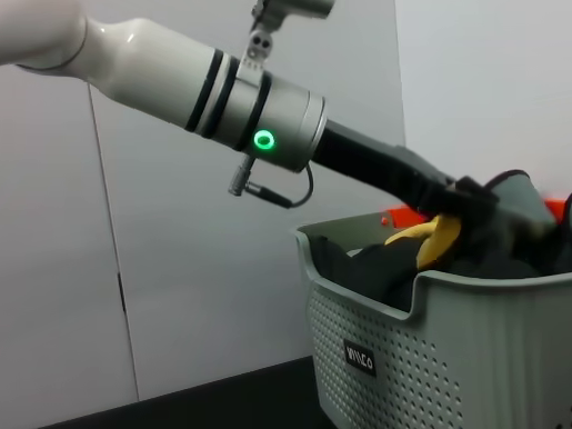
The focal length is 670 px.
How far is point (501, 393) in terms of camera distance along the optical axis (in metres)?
0.390

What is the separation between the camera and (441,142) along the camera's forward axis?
81.9 cm

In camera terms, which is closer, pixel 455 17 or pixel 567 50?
pixel 567 50

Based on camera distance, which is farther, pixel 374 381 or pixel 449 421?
pixel 374 381

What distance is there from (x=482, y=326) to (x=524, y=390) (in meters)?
0.043

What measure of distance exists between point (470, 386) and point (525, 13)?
42.9 cm

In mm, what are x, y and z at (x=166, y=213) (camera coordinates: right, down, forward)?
(-135, -1, 769)

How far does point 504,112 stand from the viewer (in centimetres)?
71.4

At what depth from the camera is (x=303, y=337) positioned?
0.842 meters

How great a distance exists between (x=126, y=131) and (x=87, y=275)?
161 millimetres

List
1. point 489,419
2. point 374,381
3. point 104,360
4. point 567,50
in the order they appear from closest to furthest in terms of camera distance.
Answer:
point 489,419 → point 374,381 → point 567,50 → point 104,360

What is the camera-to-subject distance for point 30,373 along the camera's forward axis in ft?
2.377

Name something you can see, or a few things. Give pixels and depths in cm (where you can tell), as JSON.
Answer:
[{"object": "towel", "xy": [519, 200]}, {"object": "box", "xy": [468, 352], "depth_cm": 40.1}, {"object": "pale wall", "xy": [512, 40], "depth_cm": 69.4}]

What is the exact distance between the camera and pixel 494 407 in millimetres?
395

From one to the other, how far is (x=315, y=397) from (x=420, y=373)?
290 mm

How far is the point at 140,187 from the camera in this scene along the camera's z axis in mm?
757

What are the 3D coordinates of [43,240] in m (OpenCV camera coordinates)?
(-0.252, 0.027, 0.722)

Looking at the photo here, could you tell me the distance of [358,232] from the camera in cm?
70.5
